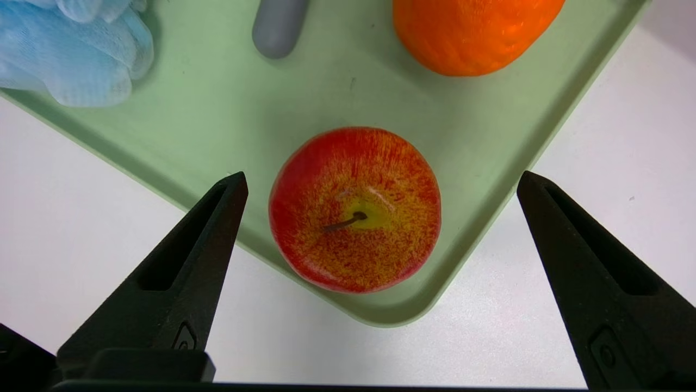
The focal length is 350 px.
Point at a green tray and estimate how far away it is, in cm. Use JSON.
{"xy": [225, 108], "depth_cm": 20.5}
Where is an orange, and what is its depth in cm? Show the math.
Position in the image: (465, 37)
Edge pixels: (399, 38), (538, 38)
Span in pixels = 538 - 399 = 139 px
Physical span ≈ 5.8 cm
Depth = focal length · physical span / span in pixels = 350 · 5.8 / 139 = 14.6 cm
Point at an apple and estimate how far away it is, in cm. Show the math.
Position in the image: (354, 202)
Edge pixels: (268, 210), (440, 210)
Span in pixels = 440 - 268 = 172 px
Physical span ≈ 7.1 cm
Depth = focal length · physical span / span in pixels = 350 · 7.1 / 172 = 14.4 cm
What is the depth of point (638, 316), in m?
0.066
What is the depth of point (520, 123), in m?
0.199
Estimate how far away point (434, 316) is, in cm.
21.7
